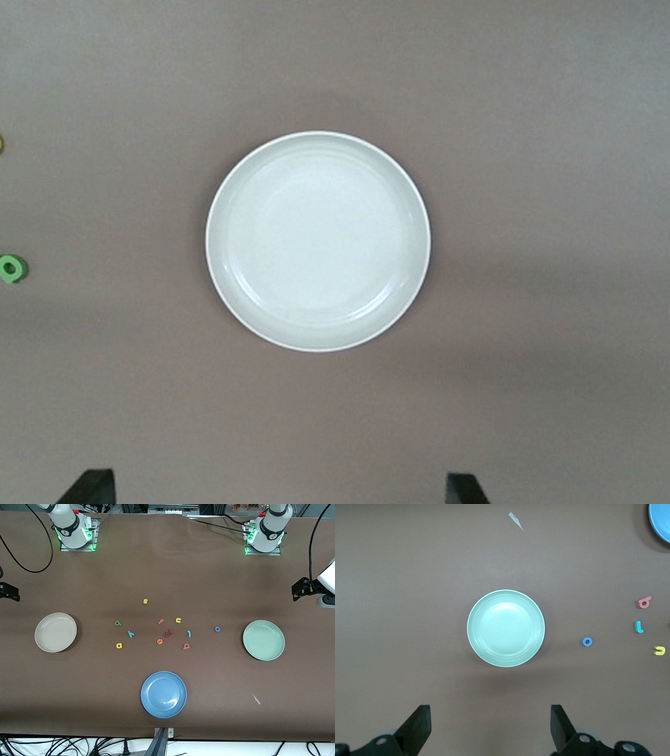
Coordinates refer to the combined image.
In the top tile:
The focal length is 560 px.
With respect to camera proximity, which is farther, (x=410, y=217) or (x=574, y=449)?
(x=574, y=449)

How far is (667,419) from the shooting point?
0.569 m

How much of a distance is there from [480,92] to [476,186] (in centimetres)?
8.1

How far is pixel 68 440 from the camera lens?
0.559 m

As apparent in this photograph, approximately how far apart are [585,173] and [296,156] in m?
0.260

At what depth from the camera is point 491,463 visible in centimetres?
57.6

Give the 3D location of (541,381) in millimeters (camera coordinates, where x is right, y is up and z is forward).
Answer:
(206, -129, 556)

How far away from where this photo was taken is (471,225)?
1.709 feet

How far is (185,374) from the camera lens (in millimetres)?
546

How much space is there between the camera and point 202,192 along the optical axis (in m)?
0.508

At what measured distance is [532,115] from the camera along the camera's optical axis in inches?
19.70

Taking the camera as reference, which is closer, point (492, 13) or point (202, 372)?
point (492, 13)

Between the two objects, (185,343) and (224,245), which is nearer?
(224,245)

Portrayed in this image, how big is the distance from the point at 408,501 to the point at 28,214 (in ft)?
1.555

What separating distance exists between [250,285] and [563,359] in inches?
12.40

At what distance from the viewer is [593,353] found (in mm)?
552

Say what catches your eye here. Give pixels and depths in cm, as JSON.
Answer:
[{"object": "beige plate", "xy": [318, 241], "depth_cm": 51.8}]

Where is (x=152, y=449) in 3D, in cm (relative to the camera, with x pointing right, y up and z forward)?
(-18.9, -20.4, 56.4)
